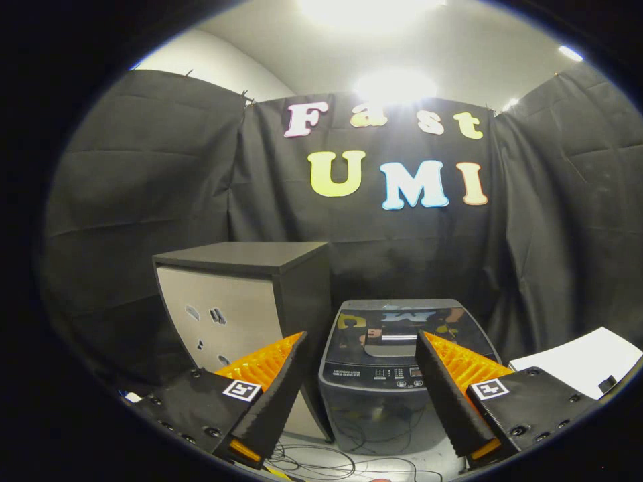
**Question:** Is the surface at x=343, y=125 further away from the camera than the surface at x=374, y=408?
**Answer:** yes

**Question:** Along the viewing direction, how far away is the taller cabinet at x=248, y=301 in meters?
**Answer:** around 0.342 meters

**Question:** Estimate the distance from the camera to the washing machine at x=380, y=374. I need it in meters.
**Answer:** around 0.328 meters

